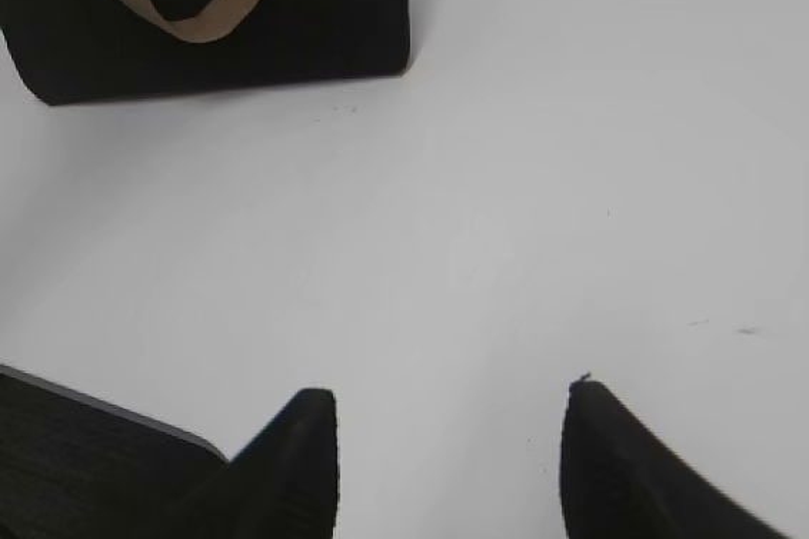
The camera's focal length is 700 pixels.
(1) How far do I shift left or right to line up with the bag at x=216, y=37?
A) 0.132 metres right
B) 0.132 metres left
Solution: B)
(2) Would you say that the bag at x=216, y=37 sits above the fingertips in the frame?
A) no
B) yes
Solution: B)
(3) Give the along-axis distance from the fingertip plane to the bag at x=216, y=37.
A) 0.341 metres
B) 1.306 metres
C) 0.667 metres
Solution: A)
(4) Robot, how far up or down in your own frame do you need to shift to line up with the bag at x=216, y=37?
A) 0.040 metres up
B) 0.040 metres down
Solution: A)
